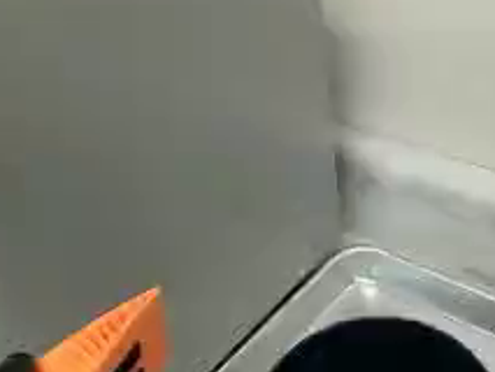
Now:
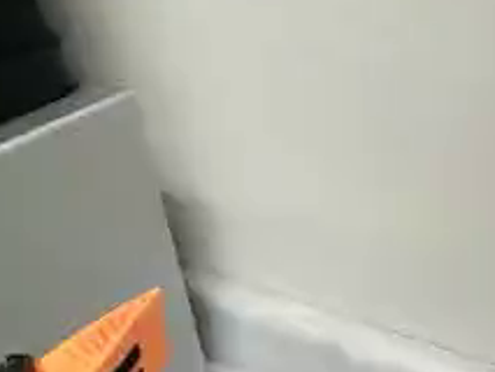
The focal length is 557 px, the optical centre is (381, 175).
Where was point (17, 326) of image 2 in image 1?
[163, 116]
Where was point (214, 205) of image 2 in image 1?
[363, 36]
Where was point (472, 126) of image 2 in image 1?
out of view
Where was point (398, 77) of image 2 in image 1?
out of view
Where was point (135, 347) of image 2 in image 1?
on the gripper
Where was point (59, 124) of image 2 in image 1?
out of view
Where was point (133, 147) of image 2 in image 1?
out of view
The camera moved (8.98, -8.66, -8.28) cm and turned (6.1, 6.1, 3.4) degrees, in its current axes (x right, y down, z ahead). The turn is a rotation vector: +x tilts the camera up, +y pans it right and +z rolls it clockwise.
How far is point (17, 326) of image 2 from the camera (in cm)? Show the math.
Match in image 1: (163, 116)
Lens distortion: small
With the camera's turn undone = (163, 116) rotated by (-6.1, -6.1, -3.4) degrees = (91, 190)
Disparity in y = 190 - 326 = -136 px
Pixels from centre = 190 - 175 = 15 px
Depth = (focal length * move down - pixels from centre * move ahead) / disparity = (557 * (-8.66) - 15 * (-8.28)) / (-136) = (-4823.62 - (-124.2)) / (-136) = -4699.42 / (-136) = 34.6 cm
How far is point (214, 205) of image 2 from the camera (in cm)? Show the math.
Match in image 1: (363, 36)
Lens distortion: small
With the camera's turn undone = (363, 36) rotated by (-6.1, -6.1, -3.4) degrees = (298, 100)
Disparity in y = 100 - 205 = -105 px
Pixels from centre = 100 - 175 = -75 px
Depth = (focal length * move down - pixels from centre * move ahead) / disparity = (557 * (-8.66) - (-75) * (-8.28)) / (-105) = (-4823.62 - 621) / (-105) = -5444.62 / (-105) = 51.9 cm
